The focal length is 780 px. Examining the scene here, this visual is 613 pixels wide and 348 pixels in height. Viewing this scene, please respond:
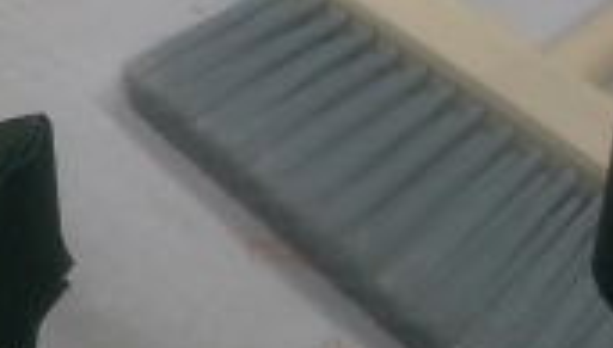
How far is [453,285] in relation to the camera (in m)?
0.171

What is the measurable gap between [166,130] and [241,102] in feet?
0.066

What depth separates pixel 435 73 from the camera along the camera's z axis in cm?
21.5

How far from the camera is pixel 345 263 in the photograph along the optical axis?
172 millimetres

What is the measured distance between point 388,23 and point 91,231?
10.2cm

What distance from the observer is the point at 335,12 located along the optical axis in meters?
0.226

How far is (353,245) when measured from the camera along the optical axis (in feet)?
0.566

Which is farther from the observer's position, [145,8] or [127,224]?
[145,8]

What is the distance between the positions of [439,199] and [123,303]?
7.7 centimetres

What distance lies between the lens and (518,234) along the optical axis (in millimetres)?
185

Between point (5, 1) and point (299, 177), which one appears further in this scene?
point (5, 1)

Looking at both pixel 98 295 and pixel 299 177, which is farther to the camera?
pixel 299 177

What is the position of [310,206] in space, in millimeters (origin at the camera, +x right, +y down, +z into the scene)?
(1, 7, 176)

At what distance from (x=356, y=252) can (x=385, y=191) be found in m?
0.019

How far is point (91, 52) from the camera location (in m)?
0.212

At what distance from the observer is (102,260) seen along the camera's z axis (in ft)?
0.547

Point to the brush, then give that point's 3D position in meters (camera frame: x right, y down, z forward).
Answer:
(442, 156), at (0.034, -0.005, 0.197)

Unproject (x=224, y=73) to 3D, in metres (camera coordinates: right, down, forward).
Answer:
(-0.021, -0.026, 0.197)
